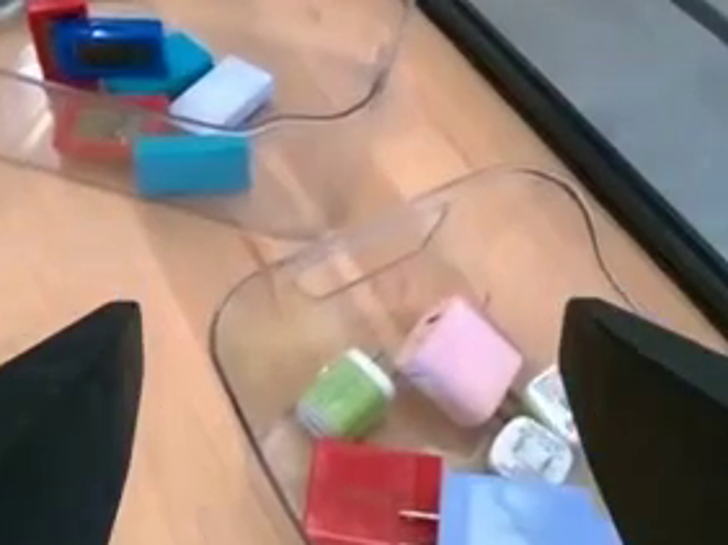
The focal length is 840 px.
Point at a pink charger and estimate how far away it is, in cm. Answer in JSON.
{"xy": [455, 357], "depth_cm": 36.8}
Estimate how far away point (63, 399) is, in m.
0.08
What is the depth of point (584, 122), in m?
0.50
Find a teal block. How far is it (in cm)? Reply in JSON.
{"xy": [187, 55], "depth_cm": 51.6}
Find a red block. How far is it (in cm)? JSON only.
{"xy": [375, 484], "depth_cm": 34.8}
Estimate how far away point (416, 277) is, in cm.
44.4
